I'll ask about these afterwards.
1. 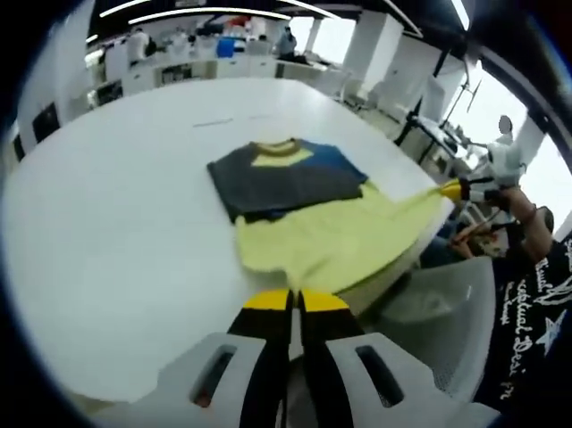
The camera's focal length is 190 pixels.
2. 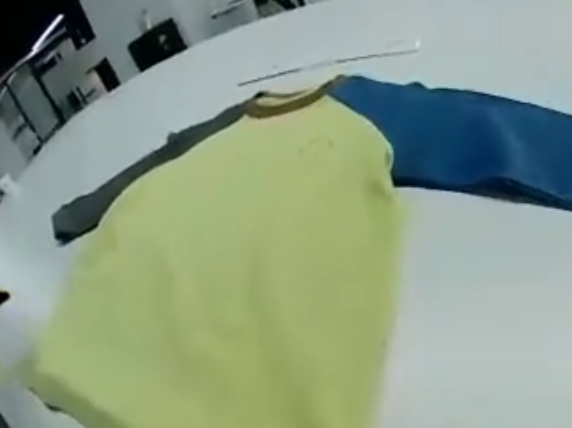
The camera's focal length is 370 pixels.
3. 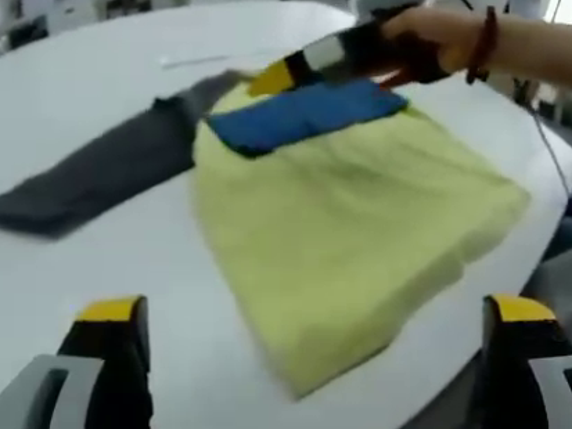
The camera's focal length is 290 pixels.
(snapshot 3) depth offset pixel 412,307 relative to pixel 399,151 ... -12.8 centimetres
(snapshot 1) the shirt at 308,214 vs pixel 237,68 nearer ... the shirt at 308,214
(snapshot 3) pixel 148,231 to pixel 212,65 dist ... 35.2 centimetres
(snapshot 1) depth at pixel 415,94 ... 307.6 centimetres
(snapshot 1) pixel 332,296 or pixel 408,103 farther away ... pixel 408,103
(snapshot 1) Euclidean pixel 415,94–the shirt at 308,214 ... 470.7 centimetres
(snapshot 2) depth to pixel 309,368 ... 18.0 centimetres
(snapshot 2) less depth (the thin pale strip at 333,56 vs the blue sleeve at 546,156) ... the blue sleeve
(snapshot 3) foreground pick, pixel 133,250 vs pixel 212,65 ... pixel 133,250
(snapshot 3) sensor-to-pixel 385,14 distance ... 18.7 centimetres
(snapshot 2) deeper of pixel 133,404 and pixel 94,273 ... pixel 94,273
